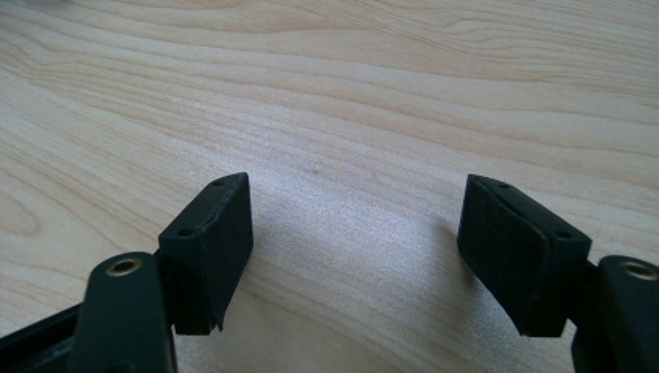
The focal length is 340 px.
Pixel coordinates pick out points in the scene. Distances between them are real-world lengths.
Compute the norm of the vector from the spot at pixel (283,190) to the spot at pixel (285,135). -> 2.3cm.
I'm trying to figure out if the spot at pixel (359,69) or the spot at pixel (283,190) is closer to the camera. Which? -> The spot at pixel (283,190).
Which object lies further away from the lens, the spot at pixel (30,131) or the spot at pixel (109,38)? -> The spot at pixel (109,38).
